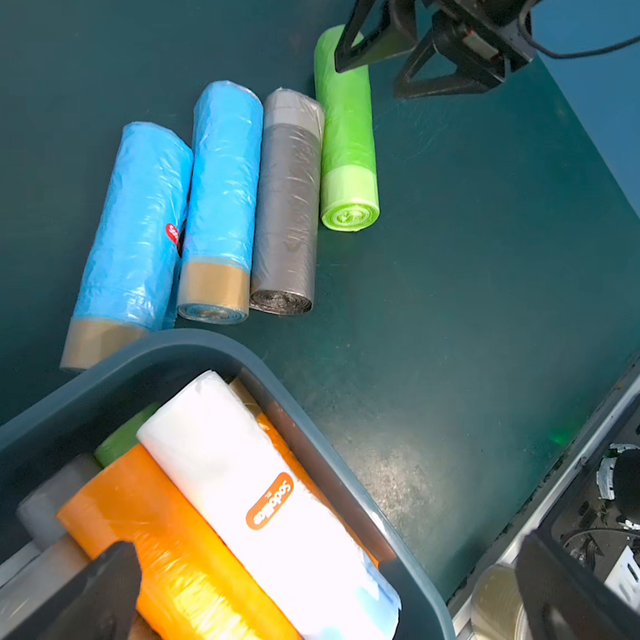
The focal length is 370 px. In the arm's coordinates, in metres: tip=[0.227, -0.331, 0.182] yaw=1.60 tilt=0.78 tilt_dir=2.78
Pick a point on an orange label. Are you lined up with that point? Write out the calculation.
Orange label: pixel (270, 501)
Going straight down, the gripper lands at: (259, 491)
Offset right in the image ~ 0.005 m
Offset up in the image ~ -0.004 m
Image right, in the arm's axes = (cos(yaw), sin(yaw)) = (cos(1.60), sin(1.60)) = (-0.029, 1.000)
Image up, in the arm's axes = (-sin(yaw), cos(yaw)) = (-1.000, -0.029)
Move = offset right * image right + offset up * image up = 0.005 * (-0.029, 1.000) + (-0.004) * (-1.000, -0.029) = (0.004, 0.005) m
Goal = tip + move = (0.227, -0.331) + (0.004, 0.005) = (0.231, -0.326) m
Distance to move = sqrt(0.004**2 + 0.005**2) = 0.006 m
Lined up (within 0.02 m)? 0.006 < 0.02, so yes
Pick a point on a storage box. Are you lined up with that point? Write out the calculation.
Storage box: pixel (165, 345)
Going straight down, the gripper lands at: (259, 491)
Offset right in the image ~ -0.045 m
Offset up in the image ~ 0.062 m
Image right, in the arm's axes = (cos(yaw), sin(yaw)) = (cos(1.60), sin(1.60)) = (-0.029, 1.000)
Image up, in the arm's axes = (-sin(yaw), cos(yaw)) = (-1.000, -0.029)
Move = offset right * image right + offset up * image up = -0.045 * (-0.029, 1.000) + 0.062 * (-1.000, -0.029) = (-0.061, -0.047) m
Goal = tip + move = (0.227, -0.331) + (-0.061, -0.047) = (0.166, -0.378) m
Distance to move = sqrt((-0.061)**2 + (-0.047)**2) = 0.077 m
Lined up (within 0.02 m)? 0.077 >= 0.02, so no
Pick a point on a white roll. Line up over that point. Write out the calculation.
White roll: pixel (218, 446)
Going straight down, the gripper lands at: (259, 491)
Offset right in the image ~ -0.019 m
Offset up in the image ~ 0.020 m
Image right, in the arm's axes = (cos(yaw), sin(yaw)) = (cos(1.60), sin(1.60)) = (-0.029, 1.000)
Image up, in the arm's axes = (-sin(yaw), cos(yaw)) = (-1.000, -0.029)
Move = offset right * image right + offset up * image up = -0.019 * (-0.029, 1.000) + 0.020 * (-1.000, -0.029) = (-0.019, -0.020) m
Goal = tip + move = (0.227, -0.331) + (-0.019, -0.020) = (0.208, -0.351) m
Distance to move = sqrt((-0.019)**2 + (-0.020)**2) = 0.028 m
Lined up to begin with (within 0.02 m)? 0.028 >= 0.02, so no
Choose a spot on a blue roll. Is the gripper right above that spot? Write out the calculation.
Blue roll: pixel (137, 220)
Going straight down, the gripper lands at: (259, 491)
Offset right in the image ~ -0.069 m
Offset up in the image ~ 0.139 m
Image right, in the arm's axes = (cos(yaw), sin(yaw)) = (cos(1.60), sin(1.60)) = (-0.029, 1.000)
Image up, in the arm's axes = (-sin(yaw), cos(yaw)) = (-1.000, -0.029)
Move = offset right * image right + offset up * image up = -0.069 * (-0.029, 1.000) + 0.139 * (-1.000, -0.029) = (-0.137, -0.073) m
Goal = tip + move = (0.227, -0.331) + (-0.137, -0.073) = (0.090, -0.404) m
Distance to move = sqrt((-0.137)**2 + (-0.073)**2) = 0.155 m
Lined up (within 0.02 m)? 0.155 >= 0.02, so no
